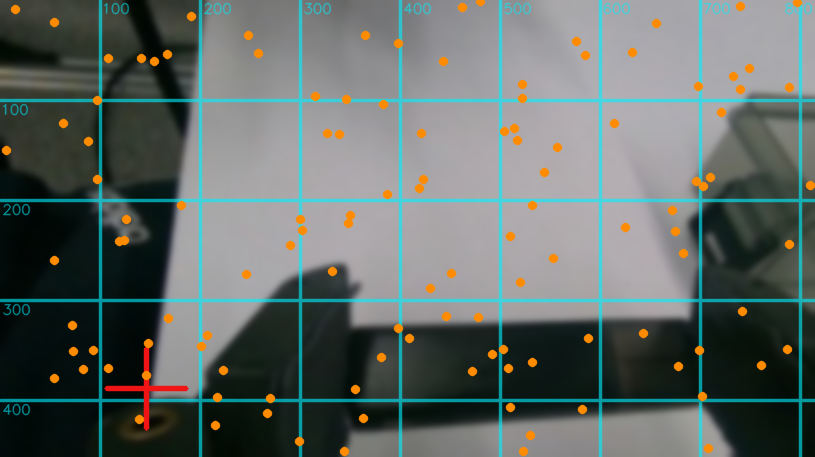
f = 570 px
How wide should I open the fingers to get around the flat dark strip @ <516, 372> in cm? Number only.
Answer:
1.4
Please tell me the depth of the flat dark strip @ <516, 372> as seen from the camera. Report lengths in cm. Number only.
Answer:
8.5
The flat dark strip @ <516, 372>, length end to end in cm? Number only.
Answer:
5.2
